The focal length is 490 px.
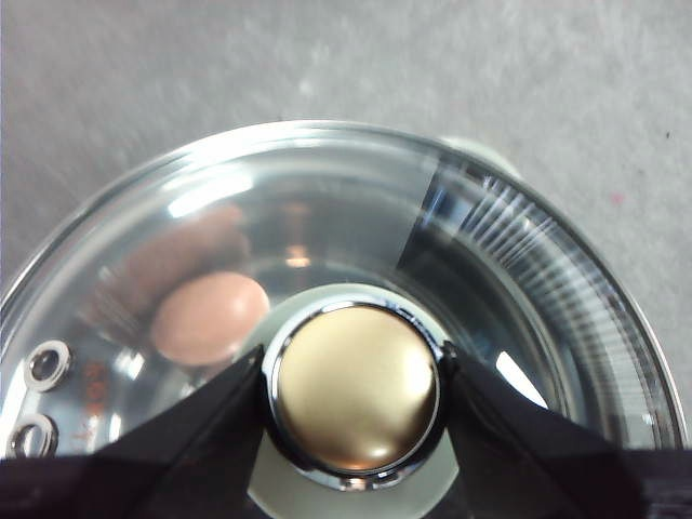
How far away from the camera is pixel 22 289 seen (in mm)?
184

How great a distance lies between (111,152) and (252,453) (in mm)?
331

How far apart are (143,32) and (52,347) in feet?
1.088

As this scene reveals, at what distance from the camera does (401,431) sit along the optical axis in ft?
0.336

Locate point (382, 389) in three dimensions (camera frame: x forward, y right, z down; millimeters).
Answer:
(105, 6, 28)

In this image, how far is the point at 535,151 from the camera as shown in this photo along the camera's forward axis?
1.327ft

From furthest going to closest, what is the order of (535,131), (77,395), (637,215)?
(535,131) → (637,215) → (77,395)

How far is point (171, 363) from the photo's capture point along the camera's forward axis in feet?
0.794

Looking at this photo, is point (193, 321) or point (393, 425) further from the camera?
point (193, 321)

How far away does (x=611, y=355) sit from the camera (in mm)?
191

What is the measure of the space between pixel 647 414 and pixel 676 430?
0.010 m

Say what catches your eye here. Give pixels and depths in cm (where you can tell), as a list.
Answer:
- knob (356, 393): 10.5 cm
- glass lid (519, 271)

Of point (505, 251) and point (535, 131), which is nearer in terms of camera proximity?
point (505, 251)

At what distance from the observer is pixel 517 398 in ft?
0.320

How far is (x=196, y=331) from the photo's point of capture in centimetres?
24.2

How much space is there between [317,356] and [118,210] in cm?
14.0

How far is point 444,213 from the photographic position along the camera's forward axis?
0.224 meters

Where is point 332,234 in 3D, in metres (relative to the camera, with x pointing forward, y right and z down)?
(0.236, -0.010, -0.013)
